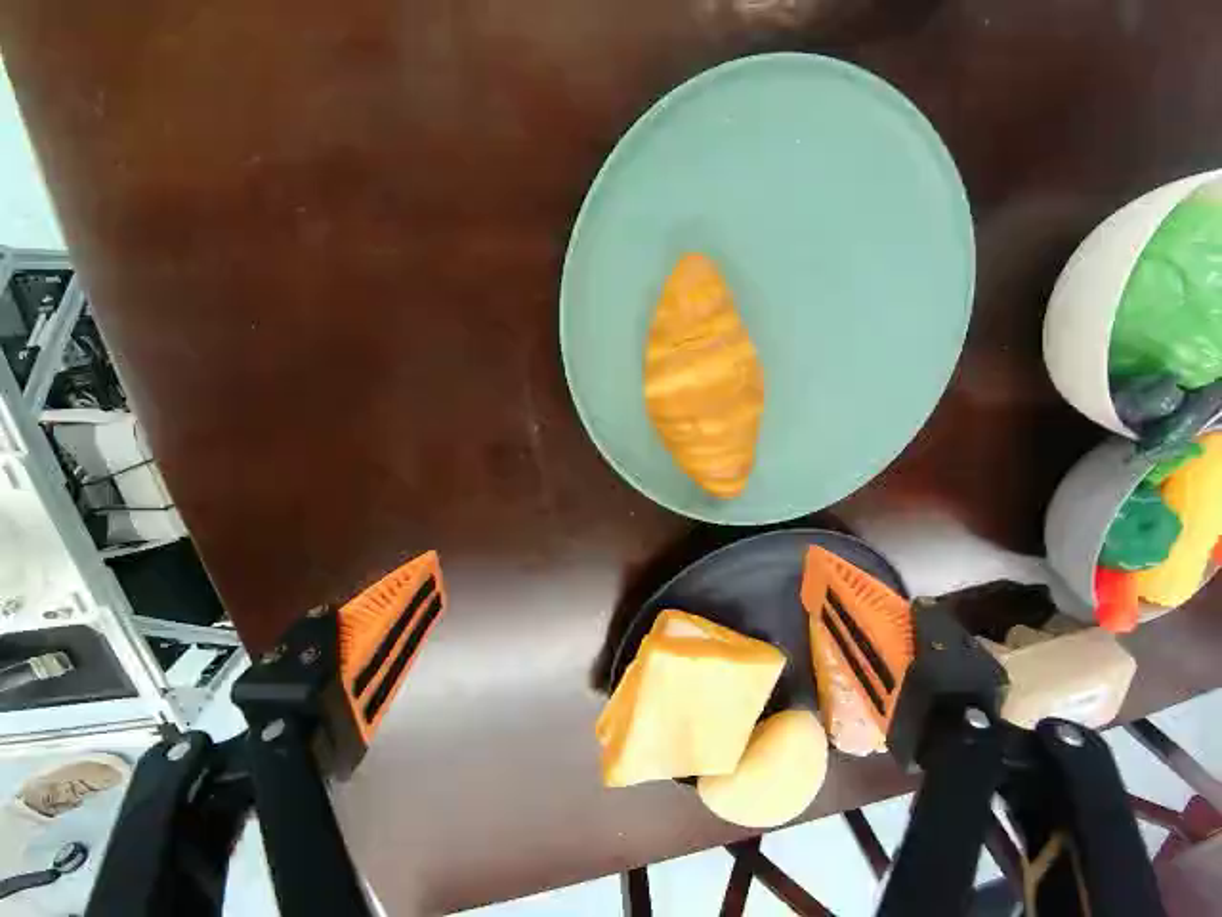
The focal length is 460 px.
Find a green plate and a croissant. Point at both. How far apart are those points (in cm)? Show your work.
Green plate: at (862, 249), depth: about 27.0 cm
Croissant: at (705, 375), depth: about 24.4 cm
Offset across the image: about 12.7 cm
Depth offset = 27.0 - 24.4 = 2.6 cm
Distance = sqrt(offset across the image^2 + depth offset^2) = sqrt(12.7^2 + 2.6^2) = 13.0 cm
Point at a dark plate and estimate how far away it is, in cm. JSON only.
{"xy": [774, 574], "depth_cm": 34.6}
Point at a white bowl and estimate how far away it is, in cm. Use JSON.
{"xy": [1083, 316], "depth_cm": 26.5}
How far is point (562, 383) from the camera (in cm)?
26.8
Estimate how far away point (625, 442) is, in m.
0.278
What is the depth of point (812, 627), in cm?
36.1
